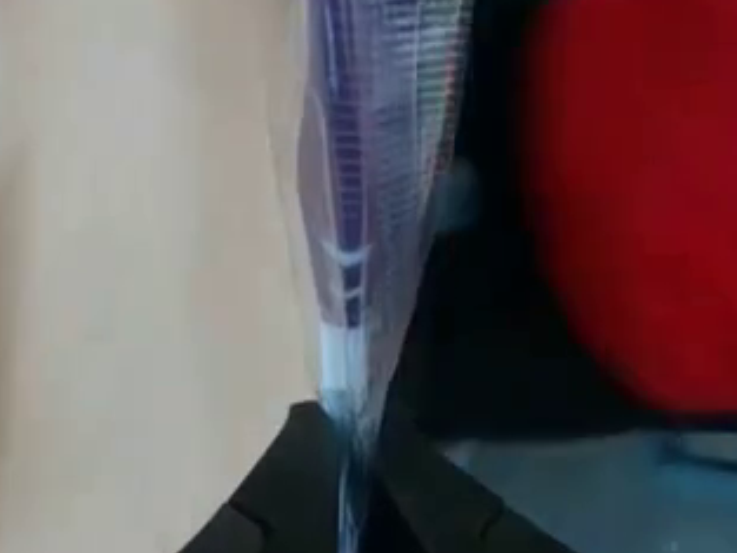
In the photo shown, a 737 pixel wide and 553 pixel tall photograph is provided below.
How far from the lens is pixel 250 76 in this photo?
25.4 cm

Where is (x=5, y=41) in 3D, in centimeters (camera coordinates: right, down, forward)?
(-10.5, -6.8, 21.2)

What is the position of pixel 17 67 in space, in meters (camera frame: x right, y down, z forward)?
(-0.102, -0.061, 0.213)

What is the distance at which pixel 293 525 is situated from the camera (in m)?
0.069

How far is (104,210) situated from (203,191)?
0.033 m

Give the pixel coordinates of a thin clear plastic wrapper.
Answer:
[373, 104]

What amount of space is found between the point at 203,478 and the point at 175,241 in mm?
74

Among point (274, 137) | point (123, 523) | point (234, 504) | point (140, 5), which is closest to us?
point (234, 504)

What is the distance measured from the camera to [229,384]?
237 mm

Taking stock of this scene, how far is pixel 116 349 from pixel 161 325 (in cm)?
1.6

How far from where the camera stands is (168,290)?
0.230 meters

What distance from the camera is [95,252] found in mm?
219

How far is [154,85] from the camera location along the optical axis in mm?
236

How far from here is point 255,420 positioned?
24.1 cm

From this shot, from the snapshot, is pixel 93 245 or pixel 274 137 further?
pixel 274 137

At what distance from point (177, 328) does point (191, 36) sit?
0.094m

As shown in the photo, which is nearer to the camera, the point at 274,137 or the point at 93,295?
the point at 93,295

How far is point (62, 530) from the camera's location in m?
0.204
